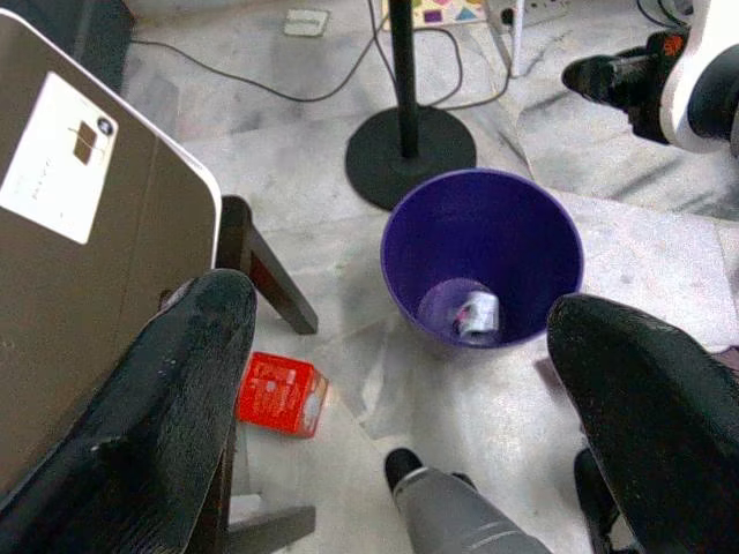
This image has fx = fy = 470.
How far is the wad @ (476,314) from me, looking through this camera? Tell me briefly.
Answer: Around 0.831 metres.
Please compare the red box @ (282,395) and point (327,111) and say which is nearer to the camera. Tell me briefly.
Answer: Looks like the red box @ (282,395).
Okay, how far behind point (685,307) does point (532,140) sit? Tell me briefly.
Answer: Just about 0.151 metres.
Of point (35,193) and point (620,459), which lies nearer to the camera? Tell me briefly.
Answer: That would be point (620,459).
